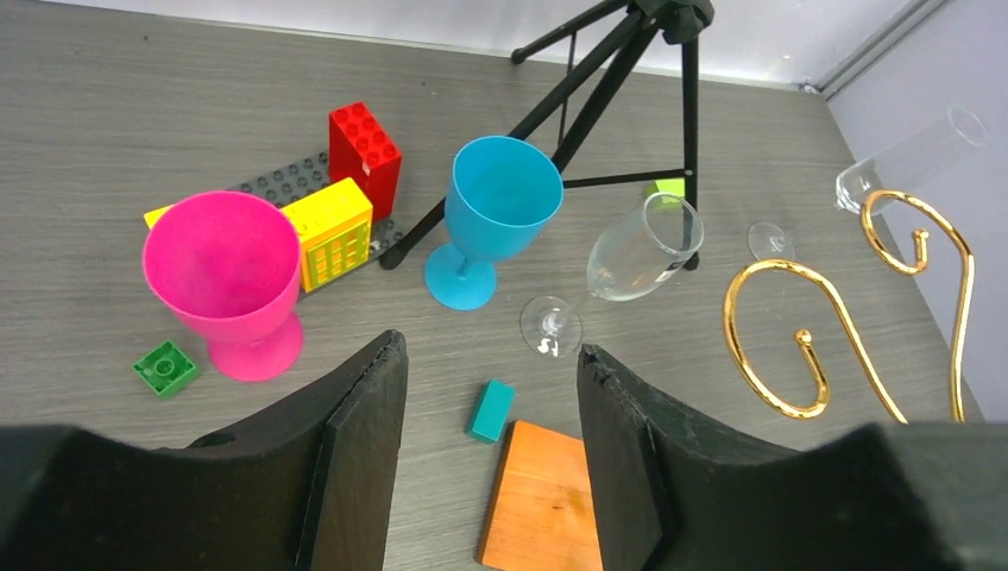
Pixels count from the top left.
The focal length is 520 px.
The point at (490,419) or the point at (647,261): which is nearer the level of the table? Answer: The point at (490,419)
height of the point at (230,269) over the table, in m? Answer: 0.093 m
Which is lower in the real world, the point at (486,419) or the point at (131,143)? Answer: The point at (131,143)
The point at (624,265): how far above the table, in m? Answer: 0.177 m
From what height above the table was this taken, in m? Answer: 0.462 m
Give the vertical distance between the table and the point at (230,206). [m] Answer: 0.154 m
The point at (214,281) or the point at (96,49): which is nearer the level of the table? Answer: The point at (96,49)
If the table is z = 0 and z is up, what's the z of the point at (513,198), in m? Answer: 0.113 m
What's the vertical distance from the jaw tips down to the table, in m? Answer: 0.324 m
